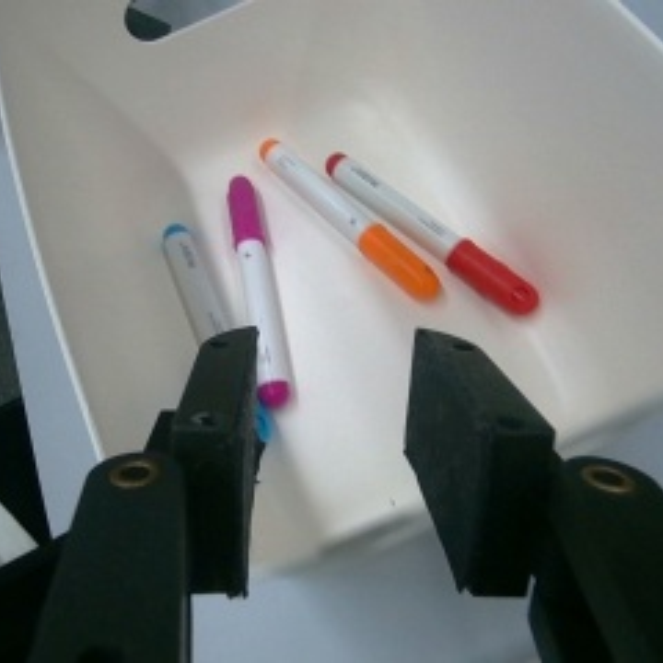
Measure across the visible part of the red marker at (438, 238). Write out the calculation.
Physical span ≈ 13.2 cm
Edge pixels: (330, 157), (531, 308)
Span in the image = sqrt((531 - 330)^2 + (308 - 157)^2) = 251 px
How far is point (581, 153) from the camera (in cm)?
22.0
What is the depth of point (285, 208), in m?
0.33
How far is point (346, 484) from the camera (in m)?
0.27
